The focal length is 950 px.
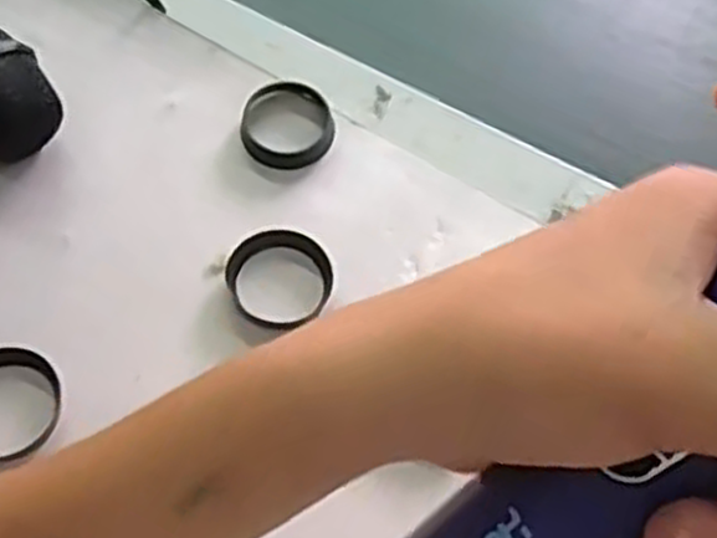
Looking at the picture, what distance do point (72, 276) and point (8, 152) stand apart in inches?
2.70

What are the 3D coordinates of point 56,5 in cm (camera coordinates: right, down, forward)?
(-15.2, -13.3, 46.1)

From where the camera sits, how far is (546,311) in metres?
0.194

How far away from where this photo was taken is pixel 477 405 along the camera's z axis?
20.2cm

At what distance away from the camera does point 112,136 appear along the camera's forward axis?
43.0 centimetres

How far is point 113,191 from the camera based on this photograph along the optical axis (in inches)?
16.54

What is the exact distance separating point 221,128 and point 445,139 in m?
0.107

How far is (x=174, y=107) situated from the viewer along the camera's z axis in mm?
442

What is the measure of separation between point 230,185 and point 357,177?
0.058m

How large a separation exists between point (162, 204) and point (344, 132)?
0.301 feet

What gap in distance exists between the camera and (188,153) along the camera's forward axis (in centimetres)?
43.2

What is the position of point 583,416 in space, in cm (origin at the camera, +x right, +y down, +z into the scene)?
(4.4, 2.9, 19.3)

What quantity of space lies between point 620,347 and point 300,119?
27.5cm

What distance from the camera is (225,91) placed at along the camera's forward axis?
0.450m

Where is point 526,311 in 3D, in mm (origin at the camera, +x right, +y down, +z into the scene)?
(34, 8, 195)

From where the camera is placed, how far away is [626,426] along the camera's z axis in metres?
0.191

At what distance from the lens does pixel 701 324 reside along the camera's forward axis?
0.609ft

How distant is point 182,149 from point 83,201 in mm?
51
